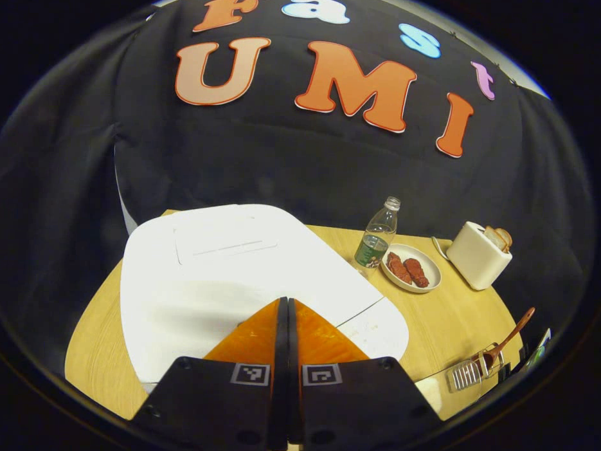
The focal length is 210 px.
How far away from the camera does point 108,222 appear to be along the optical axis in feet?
1.84

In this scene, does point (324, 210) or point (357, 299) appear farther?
point (324, 210)

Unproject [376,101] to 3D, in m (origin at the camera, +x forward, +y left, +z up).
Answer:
(0.486, -0.238, 0.420)

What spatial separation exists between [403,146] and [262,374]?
720 mm

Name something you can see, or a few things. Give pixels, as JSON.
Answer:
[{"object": "water bottle", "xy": [376, 236]}, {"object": "wooden table", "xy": [452, 314]}, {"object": "holder", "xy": [468, 373]}, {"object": "spoon", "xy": [511, 336]}, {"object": "white rice cooker", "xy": [234, 275]}]

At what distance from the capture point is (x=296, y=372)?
6.5 centimetres

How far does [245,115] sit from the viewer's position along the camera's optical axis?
0.51m

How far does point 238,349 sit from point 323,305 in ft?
0.37

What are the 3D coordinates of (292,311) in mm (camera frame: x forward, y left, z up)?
(122, 4, -63)

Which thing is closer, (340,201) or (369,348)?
(369,348)

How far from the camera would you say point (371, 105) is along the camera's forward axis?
496 millimetres

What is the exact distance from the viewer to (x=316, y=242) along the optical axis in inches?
9.57

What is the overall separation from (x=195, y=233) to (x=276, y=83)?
523 mm

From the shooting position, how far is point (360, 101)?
1.594 feet

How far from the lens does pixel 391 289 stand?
43.4 centimetres

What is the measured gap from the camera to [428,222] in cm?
74.9

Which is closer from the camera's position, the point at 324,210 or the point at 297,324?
the point at 297,324

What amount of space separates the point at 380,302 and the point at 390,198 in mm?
256
